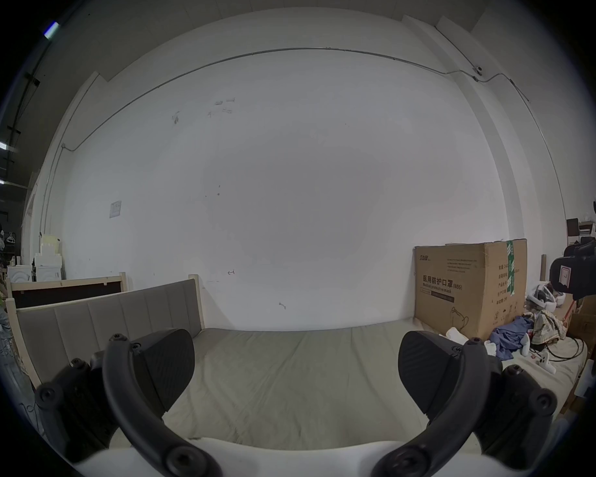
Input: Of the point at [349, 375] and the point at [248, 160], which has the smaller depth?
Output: the point at [349, 375]
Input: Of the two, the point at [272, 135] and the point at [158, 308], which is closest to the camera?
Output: the point at [158, 308]
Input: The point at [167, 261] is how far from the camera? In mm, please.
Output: about 1182 mm
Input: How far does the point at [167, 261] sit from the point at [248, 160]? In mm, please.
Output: about 976 mm
